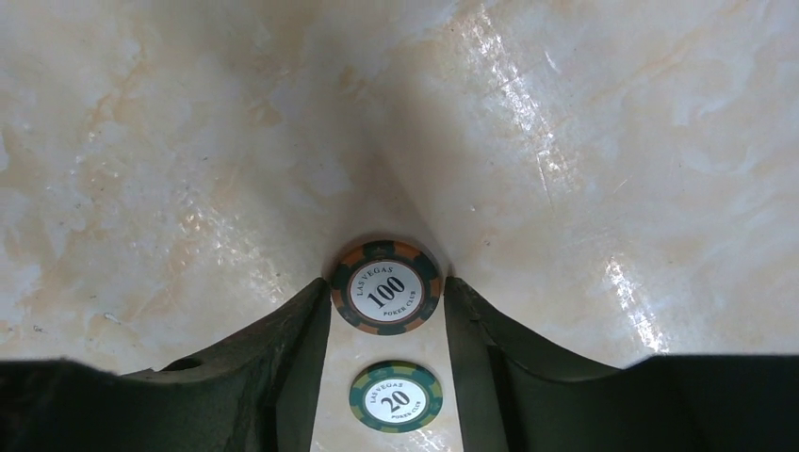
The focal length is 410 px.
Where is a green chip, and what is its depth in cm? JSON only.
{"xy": [395, 390], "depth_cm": 17.2}
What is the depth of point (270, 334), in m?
0.09
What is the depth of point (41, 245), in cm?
14.2
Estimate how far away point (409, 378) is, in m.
0.17
